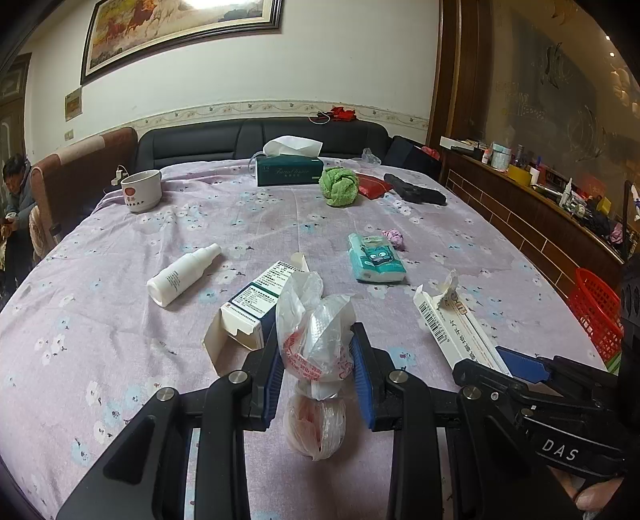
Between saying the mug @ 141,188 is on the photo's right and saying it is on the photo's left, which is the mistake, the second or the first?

the first

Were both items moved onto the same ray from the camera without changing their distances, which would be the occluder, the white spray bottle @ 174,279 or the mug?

the white spray bottle

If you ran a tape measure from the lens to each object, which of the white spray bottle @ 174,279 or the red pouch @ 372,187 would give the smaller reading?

the white spray bottle

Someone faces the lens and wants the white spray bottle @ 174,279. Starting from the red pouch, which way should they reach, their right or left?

right

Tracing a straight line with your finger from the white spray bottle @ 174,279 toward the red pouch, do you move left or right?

right

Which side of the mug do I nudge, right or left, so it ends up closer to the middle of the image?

left

